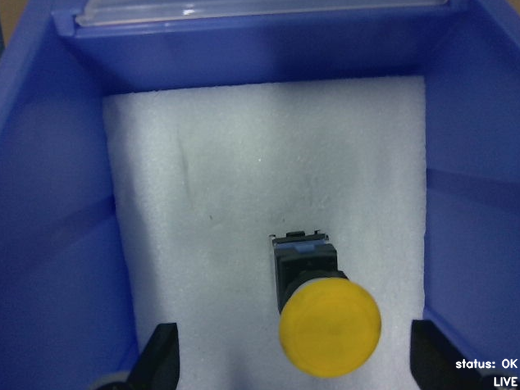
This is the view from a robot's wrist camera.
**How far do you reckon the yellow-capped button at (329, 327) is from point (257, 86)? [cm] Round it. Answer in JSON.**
{"result_cm": 13}

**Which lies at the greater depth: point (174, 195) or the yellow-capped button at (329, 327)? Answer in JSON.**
{"result": "point (174, 195)"}

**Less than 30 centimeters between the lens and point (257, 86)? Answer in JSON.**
{"result": true}

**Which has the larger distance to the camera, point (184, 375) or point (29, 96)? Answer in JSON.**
{"result": "point (184, 375)"}

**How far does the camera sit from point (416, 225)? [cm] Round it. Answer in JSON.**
{"result_cm": 22}

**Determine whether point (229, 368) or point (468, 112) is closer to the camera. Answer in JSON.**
{"result": "point (468, 112)"}

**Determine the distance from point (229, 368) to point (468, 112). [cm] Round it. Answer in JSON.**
{"result_cm": 18}

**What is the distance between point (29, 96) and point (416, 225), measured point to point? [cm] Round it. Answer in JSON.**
{"result_cm": 20}

